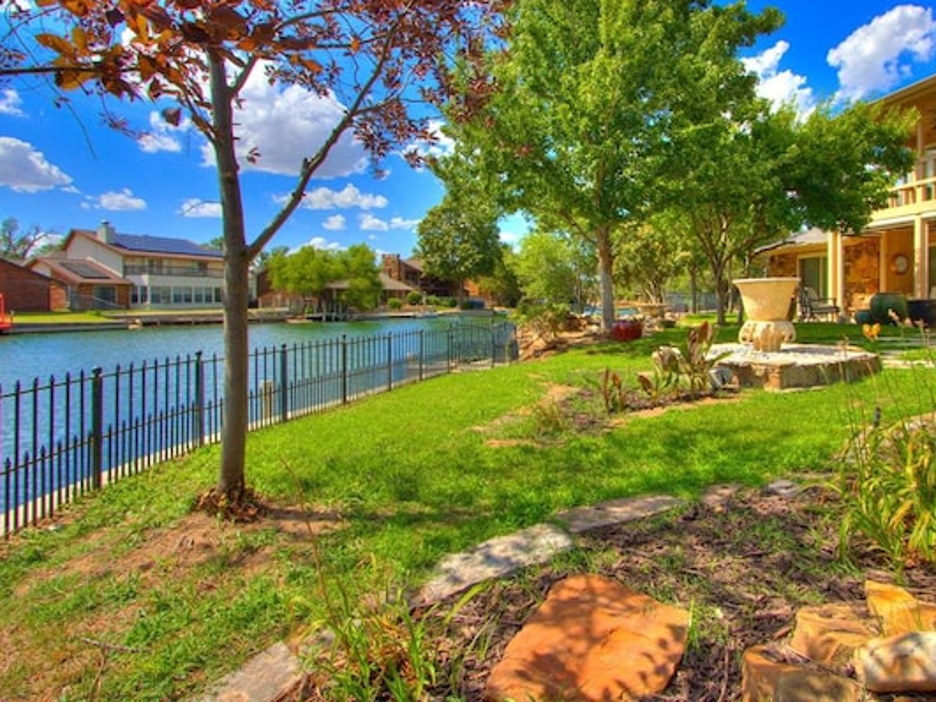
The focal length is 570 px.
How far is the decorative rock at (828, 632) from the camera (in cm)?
184.8
